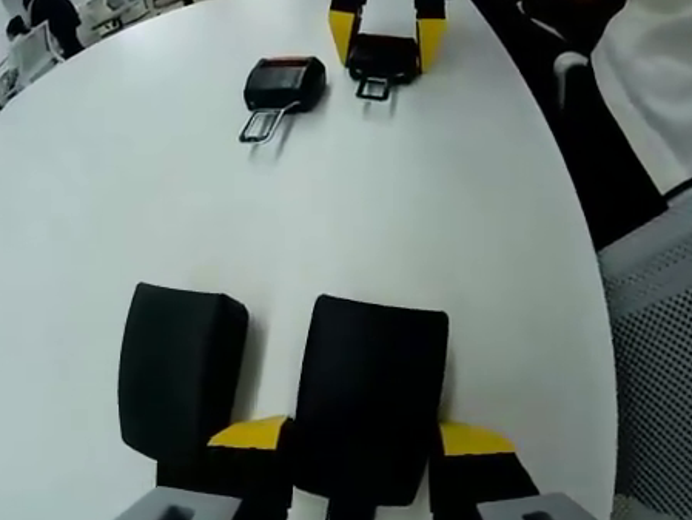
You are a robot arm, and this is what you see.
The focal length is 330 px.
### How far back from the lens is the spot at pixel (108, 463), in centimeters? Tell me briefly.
Approximately 10.8 centimetres.

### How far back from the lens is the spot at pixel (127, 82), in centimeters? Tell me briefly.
Approximately 25.1 centimetres.

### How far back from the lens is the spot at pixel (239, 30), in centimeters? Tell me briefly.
Approximately 27.5 centimetres.

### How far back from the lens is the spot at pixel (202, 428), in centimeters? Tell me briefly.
Approximately 10.4 centimetres.

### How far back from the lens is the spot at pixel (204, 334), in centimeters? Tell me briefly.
Approximately 11.7 centimetres.

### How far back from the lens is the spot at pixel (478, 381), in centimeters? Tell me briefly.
Approximately 12.5 centimetres.

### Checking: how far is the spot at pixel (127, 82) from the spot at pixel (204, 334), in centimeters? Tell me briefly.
roughly 31.2 centimetres

